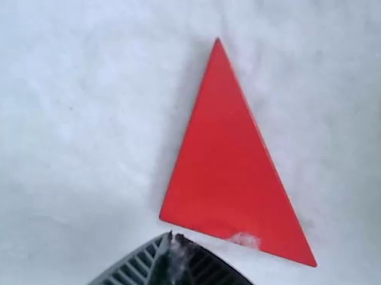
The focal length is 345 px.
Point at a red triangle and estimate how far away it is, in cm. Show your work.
Position in the image: (227, 175)
Edge pixels: (164, 196), (267, 152)
Apparent span = sqrt((267 - 164)**2 + (196 - 152)**2) = 112 px
Actual span ~ 4.4 cm
Distance from the camera = focal length * actual span / apparent span = 345 * 4.4 / 112 = 13.6 cm
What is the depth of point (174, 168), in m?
0.134
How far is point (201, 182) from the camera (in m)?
0.135
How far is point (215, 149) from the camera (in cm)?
13.0
